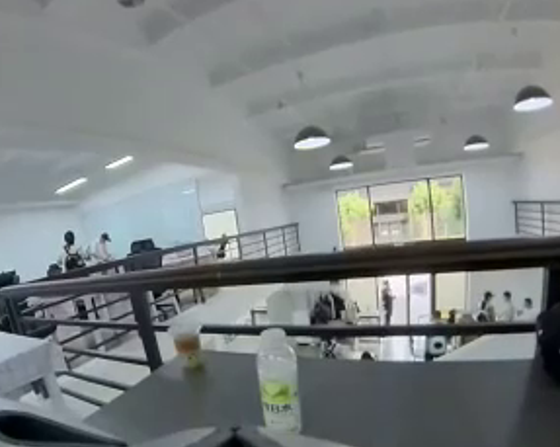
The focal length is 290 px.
Operator: In this image, which is closer: point [211, 373] or point [328, 121]?
Robot: Point [211, 373]
Operator: In this image, which is closer: point [55, 285] or point [18, 82]?
Robot: Point [55, 285]
Operator: In this image, which is closer: point [319, 53] or point [436, 182]?
Robot: Point [319, 53]
Operator: Give the depth of point [305, 301] relative to the camera.
Robot: 7.78 metres
